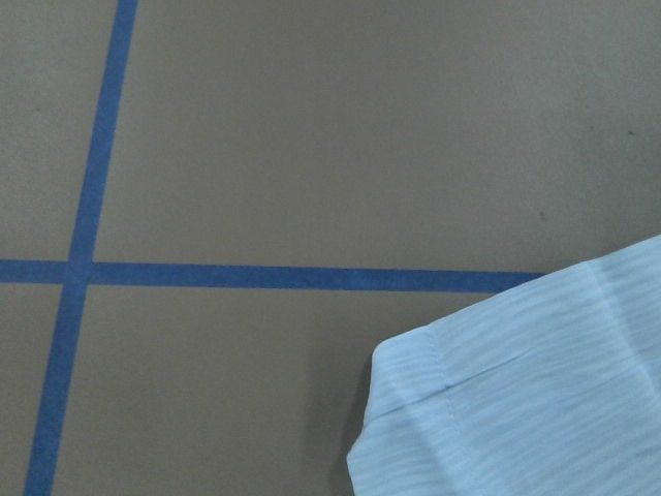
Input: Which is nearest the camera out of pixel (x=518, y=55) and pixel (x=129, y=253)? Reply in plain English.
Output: Between pixel (x=518, y=55) and pixel (x=129, y=253), the one that comes first in depth is pixel (x=129, y=253).
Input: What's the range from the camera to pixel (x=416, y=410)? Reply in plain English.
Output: The range from the camera to pixel (x=416, y=410) is 19.0 cm.
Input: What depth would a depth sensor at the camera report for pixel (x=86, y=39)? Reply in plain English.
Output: In camera coordinates, pixel (x=86, y=39) has a depth of 23.8 cm.
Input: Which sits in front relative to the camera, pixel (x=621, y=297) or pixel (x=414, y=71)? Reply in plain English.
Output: The nearer to the camera, of pixel (x=621, y=297) and pixel (x=414, y=71), is pixel (x=621, y=297).
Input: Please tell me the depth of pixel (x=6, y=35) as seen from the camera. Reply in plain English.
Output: Along the camera's viewing axis, pixel (x=6, y=35) is 23.6 cm out.
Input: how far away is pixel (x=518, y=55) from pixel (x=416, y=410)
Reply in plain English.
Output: The distance separating pixel (x=416, y=410) and pixel (x=518, y=55) is roughly 19.0 cm.
